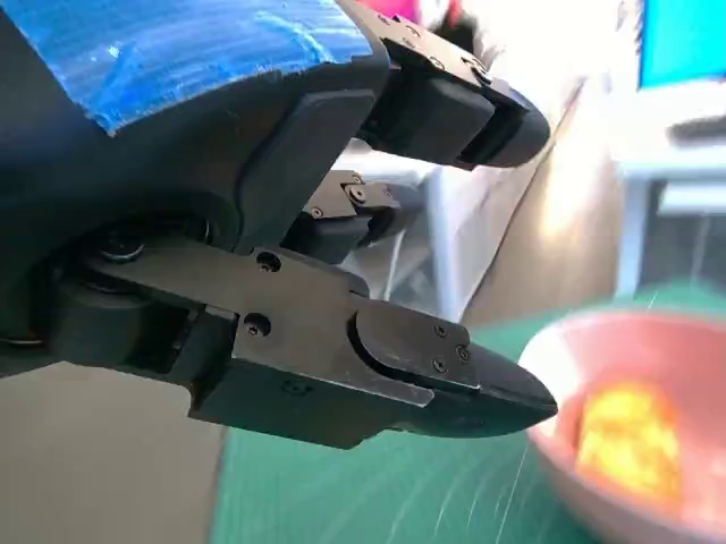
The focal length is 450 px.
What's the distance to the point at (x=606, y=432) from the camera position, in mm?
Approx. 293mm
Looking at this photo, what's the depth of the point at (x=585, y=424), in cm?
Approx. 30.8cm
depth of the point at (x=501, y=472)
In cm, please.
Approx. 34.6cm
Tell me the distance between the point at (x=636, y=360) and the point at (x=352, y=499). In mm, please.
Approx. 243mm
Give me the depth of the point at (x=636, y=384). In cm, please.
Approx. 32.6cm
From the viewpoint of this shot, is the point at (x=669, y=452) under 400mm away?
Yes
